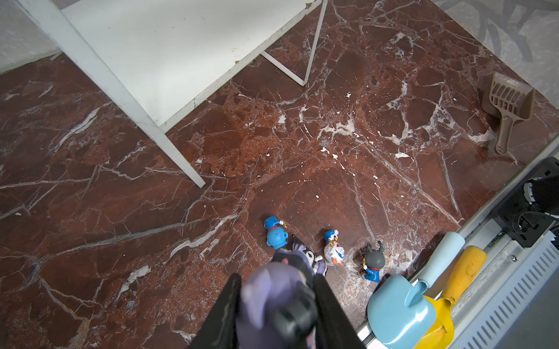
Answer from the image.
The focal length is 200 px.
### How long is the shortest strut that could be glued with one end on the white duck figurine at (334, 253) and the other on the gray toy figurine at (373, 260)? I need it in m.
0.034 m.

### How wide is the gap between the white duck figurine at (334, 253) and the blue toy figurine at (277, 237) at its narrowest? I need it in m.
0.058 m.

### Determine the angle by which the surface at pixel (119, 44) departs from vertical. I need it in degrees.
89°.

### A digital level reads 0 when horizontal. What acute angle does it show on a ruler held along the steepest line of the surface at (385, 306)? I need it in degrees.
30°.

